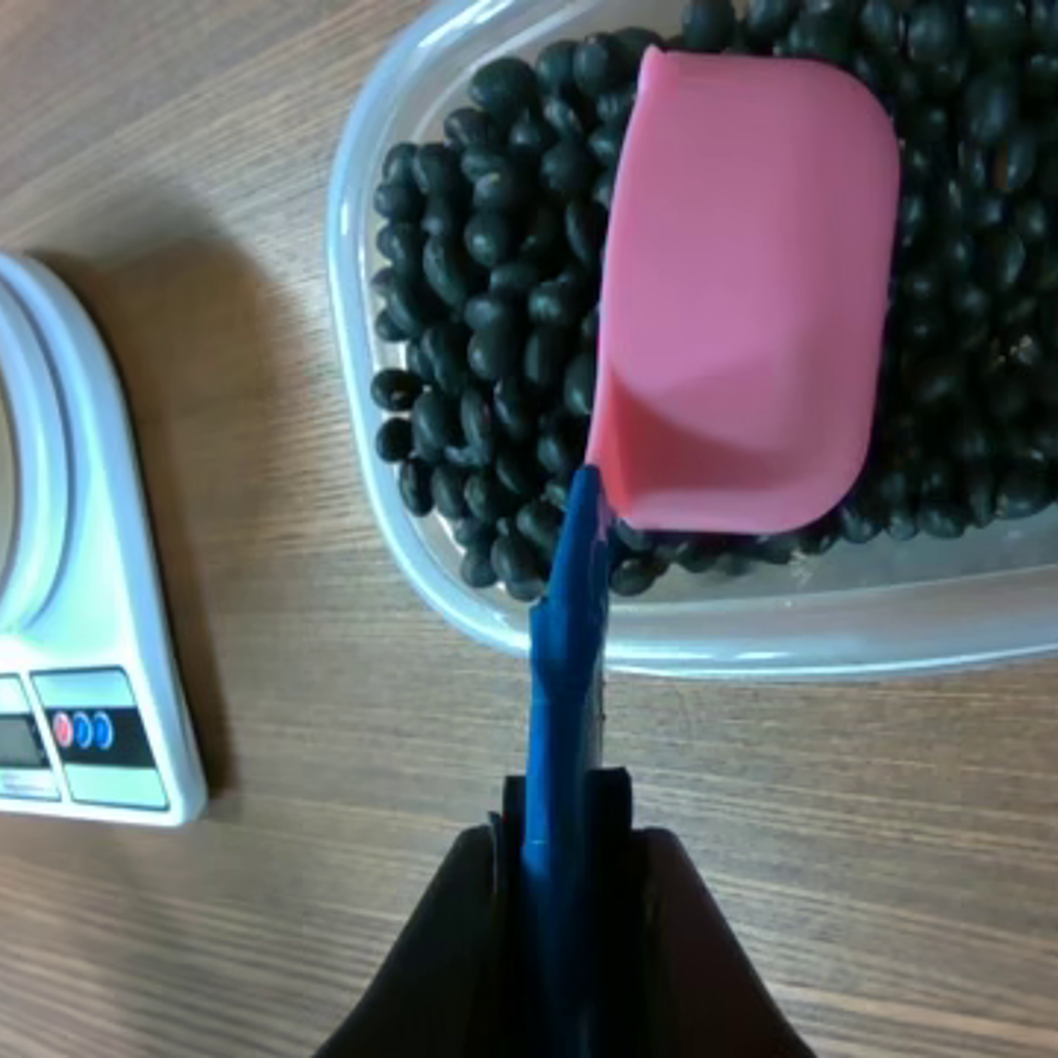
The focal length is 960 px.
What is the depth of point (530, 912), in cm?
7.8
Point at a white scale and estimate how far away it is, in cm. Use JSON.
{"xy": [60, 680], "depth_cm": 35.1}
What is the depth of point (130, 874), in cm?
38.6
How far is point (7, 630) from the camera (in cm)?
34.5
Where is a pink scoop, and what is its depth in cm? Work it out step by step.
Position in the image: (756, 174)
Opposite edges: (722, 529), (769, 59)
Apparent size = √((769 - 722)² + (529 - 59)²) = 472 px
Actual size ≈ 6.7 cm
Depth = focal length · actual size / apparent size = 960 · 6.7 / 472 = 13.6 cm
